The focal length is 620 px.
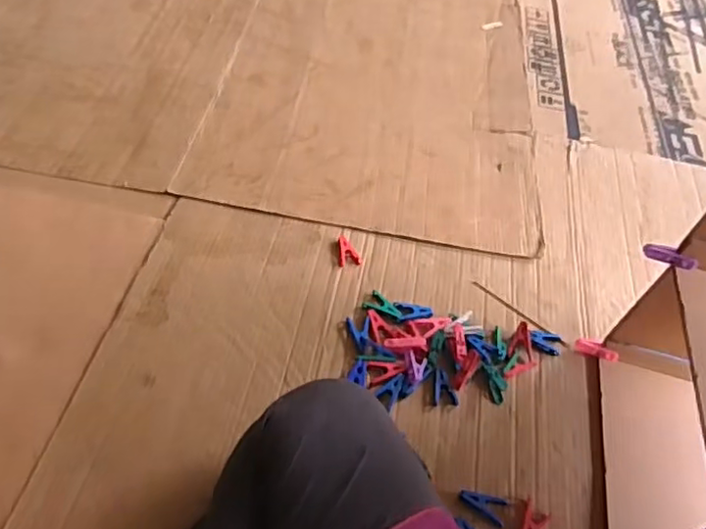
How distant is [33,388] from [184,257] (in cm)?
25.4

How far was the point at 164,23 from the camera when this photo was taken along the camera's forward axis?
47.03 inches

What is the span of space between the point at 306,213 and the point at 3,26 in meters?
0.733

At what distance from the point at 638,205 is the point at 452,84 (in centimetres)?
39.7

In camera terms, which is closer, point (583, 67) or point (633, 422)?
point (633, 422)

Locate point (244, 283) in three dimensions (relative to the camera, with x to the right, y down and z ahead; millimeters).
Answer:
(-150, 26, 845)

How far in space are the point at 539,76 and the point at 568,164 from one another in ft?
0.817

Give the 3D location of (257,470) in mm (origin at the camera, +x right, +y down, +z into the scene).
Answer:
(-86, 184, 560)

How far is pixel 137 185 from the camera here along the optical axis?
925 millimetres

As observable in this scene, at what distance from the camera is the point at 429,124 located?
1099mm

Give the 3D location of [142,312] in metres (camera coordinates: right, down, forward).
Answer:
(-0.273, 0.061, 0.792)

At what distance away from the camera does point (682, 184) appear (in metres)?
1.077

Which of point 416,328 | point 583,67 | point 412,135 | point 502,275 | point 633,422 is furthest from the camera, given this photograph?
point 583,67

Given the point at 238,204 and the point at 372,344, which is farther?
the point at 238,204

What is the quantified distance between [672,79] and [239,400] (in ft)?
3.545

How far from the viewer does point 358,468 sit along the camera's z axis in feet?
1.796

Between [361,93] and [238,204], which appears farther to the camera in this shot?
[361,93]

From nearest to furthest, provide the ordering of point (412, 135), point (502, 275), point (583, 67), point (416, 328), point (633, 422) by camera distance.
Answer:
point (633, 422) < point (416, 328) < point (502, 275) < point (412, 135) < point (583, 67)

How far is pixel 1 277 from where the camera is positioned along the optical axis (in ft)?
2.568

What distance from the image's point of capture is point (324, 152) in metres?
1.026

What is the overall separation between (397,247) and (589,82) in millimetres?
601

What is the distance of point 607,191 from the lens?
1.049 m

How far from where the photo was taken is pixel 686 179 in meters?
1.087
